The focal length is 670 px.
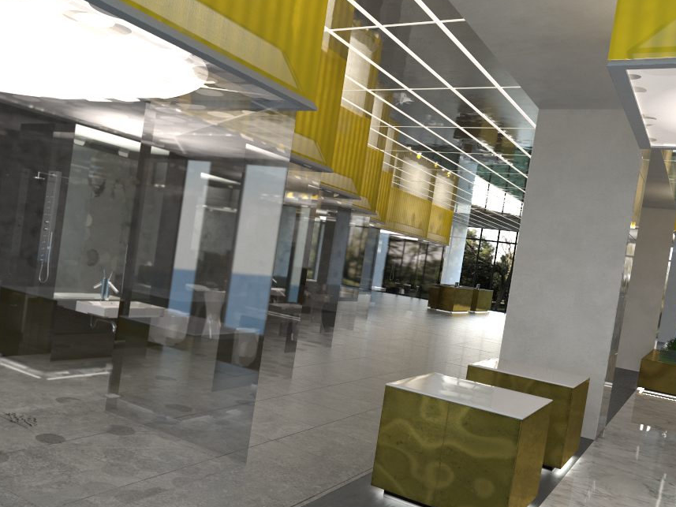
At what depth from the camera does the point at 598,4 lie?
309 inches

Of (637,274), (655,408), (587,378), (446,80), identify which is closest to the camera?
(587,378)

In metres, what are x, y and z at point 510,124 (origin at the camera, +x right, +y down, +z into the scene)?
(3.83, -2.94, 16.59)

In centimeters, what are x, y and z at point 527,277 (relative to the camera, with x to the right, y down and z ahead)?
(317, 42, 1255)

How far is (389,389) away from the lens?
23.0 ft

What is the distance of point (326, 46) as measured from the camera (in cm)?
1186

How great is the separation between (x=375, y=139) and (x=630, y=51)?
14782mm

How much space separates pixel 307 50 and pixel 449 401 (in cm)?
376

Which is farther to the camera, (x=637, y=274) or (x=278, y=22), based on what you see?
(x=637, y=274)

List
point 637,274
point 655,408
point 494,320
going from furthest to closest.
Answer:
point 494,320 → point 637,274 → point 655,408

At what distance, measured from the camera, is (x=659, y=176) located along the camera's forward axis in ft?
59.9

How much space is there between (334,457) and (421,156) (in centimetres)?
1583

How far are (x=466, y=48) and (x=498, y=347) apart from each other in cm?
1557

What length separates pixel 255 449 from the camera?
777 centimetres

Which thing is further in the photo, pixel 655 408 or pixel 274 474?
pixel 655 408

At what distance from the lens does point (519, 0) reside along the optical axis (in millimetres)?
7860

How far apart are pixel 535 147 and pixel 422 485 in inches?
297

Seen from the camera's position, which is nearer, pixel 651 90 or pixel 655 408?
pixel 651 90

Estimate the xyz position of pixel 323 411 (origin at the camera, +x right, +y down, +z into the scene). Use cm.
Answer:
(-25, 239, 1029)

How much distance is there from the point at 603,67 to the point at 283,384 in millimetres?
6758

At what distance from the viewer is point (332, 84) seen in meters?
12.2

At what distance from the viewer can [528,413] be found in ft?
22.3

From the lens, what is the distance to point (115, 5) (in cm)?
450
